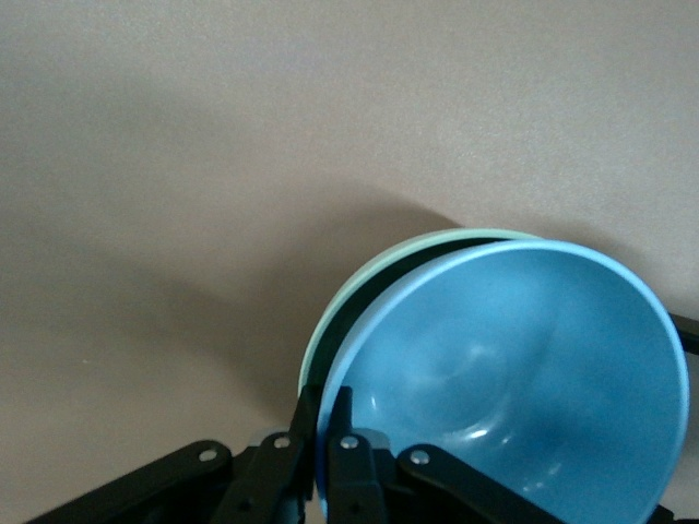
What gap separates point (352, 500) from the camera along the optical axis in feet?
0.288

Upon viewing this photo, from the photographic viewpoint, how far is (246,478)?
9.5cm

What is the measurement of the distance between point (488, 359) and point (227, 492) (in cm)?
12.1

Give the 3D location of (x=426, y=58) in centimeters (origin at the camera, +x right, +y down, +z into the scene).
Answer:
(3.2, -8.9, 18.0)

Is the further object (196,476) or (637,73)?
(637,73)

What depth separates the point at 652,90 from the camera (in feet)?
0.630

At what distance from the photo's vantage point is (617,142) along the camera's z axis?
198mm

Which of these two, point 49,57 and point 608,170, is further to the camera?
point 608,170

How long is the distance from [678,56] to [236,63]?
0.641 ft

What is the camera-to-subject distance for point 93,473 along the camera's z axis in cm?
22.6

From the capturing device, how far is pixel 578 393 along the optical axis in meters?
0.166

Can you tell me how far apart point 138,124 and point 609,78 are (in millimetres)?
209

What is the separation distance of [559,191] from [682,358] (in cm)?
9.4

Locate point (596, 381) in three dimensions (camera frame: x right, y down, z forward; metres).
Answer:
(0.093, 0.044, 0.160)

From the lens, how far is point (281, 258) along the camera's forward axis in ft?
0.657

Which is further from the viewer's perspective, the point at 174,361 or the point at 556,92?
the point at 174,361

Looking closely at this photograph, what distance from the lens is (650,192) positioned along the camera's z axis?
20.6 centimetres

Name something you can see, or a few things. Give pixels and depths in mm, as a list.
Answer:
- green bowl (360,288): 171 mm
